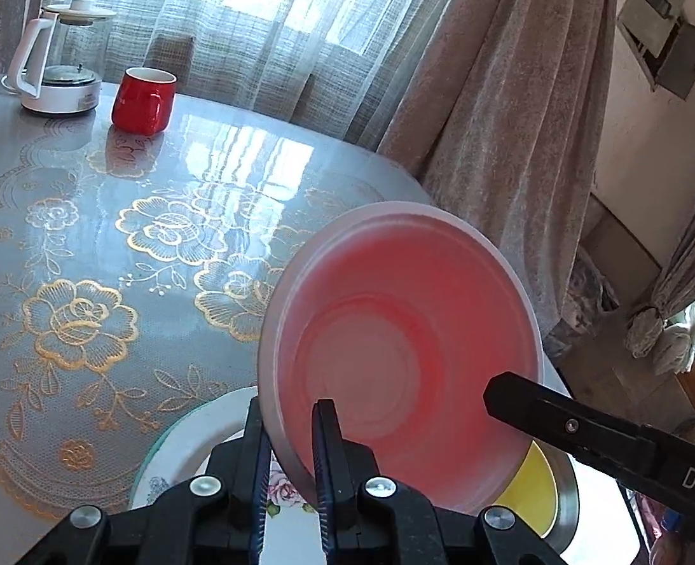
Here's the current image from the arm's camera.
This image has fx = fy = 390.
Measured from the camera, the white kettle at pixel column 55, row 60 is 15.7 inches away.
The distance from the camera to the red mug at pixel column 142, row 100 is 17.4 inches.
The difference in camera distance, the surface at column 214, row 385 minus the surface at column 482, row 312, is 4.1 inches.
A straight line from the red mug at pixel column 142, row 100 to the red bowl at pixel column 404, row 366 would be 19.6 inches long.
Comparing the surface at column 124, row 294 with the surface at column 67, row 441, the nearer to the camera is the surface at column 67, row 441.
For the red bowl at pixel column 404, row 366 versus the surface at column 45, row 40, closer to the camera is the red bowl at pixel column 404, row 366.
Comparing the surface at column 490, row 191 and the surface at column 565, row 358, the more distant object is the surface at column 565, row 358.
